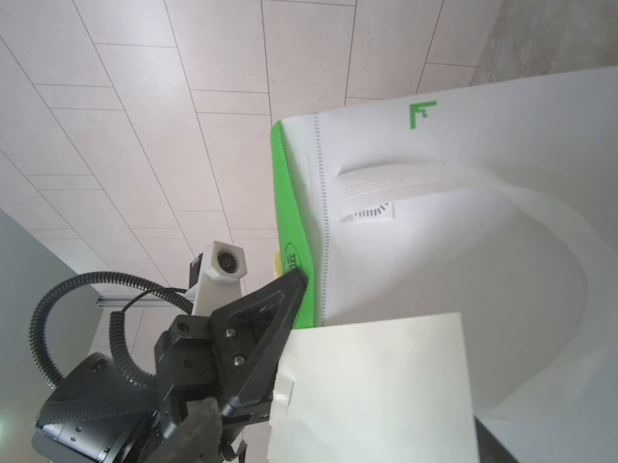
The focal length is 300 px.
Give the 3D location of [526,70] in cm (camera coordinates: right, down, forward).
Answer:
(26.1, -17.9, 34.1)

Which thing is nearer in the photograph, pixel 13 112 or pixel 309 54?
pixel 309 54

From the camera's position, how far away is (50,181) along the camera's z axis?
65.5 cm

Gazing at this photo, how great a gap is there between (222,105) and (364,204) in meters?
0.44

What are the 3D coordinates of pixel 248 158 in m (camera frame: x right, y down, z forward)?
(-0.118, -0.134, 0.603)

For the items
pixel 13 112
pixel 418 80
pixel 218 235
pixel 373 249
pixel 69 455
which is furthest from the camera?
pixel 218 235

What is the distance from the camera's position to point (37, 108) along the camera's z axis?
21.29 inches

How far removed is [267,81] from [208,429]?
50.1 cm

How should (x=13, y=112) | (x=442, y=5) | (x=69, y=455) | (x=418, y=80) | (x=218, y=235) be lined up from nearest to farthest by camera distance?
(x=69, y=455) → (x=442, y=5) → (x=418, y=80) → (x=13, y=112) → (x=218, y=235)

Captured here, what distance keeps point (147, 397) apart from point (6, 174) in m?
0.67

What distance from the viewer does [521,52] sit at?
1.148ft

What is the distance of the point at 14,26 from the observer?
0.45m

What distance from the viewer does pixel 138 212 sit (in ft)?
2.36

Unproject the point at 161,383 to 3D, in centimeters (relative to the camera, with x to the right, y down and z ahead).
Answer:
(-9.8, 9.5, 20.2)

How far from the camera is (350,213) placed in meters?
0.17

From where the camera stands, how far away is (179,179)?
0.65 meters

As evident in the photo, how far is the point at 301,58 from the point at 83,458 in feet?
1.66

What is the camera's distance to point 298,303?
0.620 ft

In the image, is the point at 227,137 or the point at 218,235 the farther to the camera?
the point at 218,235

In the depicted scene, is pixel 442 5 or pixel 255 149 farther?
pixel 255 149

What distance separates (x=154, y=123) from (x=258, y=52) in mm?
228

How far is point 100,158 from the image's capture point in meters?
0.61

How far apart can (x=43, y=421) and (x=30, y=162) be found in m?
0.57
